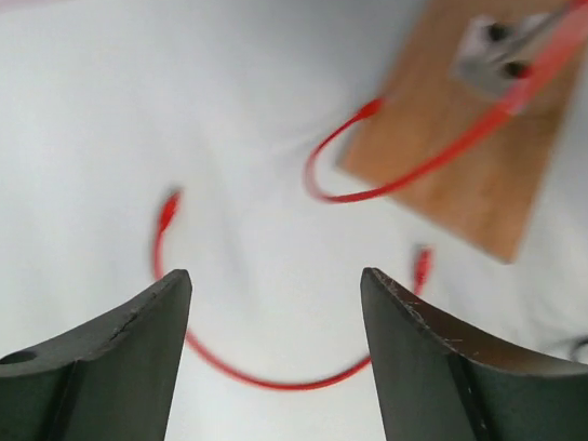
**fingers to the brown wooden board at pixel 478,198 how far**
Roughly 39.3 centimeters

